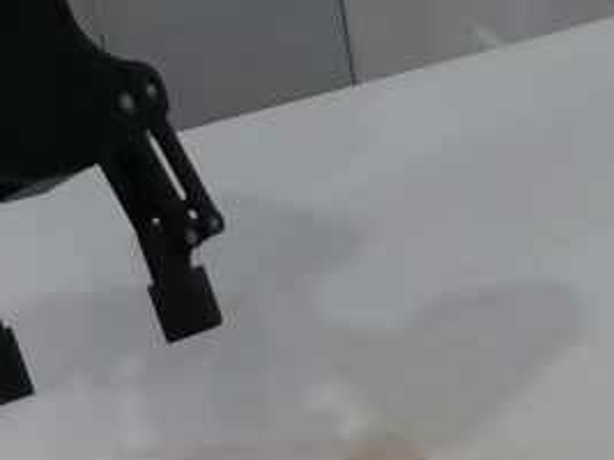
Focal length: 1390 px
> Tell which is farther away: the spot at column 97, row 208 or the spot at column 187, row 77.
spot at column 187, row 77
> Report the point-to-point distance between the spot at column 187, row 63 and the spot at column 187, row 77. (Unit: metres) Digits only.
0.02
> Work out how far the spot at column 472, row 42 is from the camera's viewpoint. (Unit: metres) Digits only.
1.59
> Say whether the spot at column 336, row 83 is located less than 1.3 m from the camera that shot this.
No
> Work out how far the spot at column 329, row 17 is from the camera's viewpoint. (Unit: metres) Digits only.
1.87
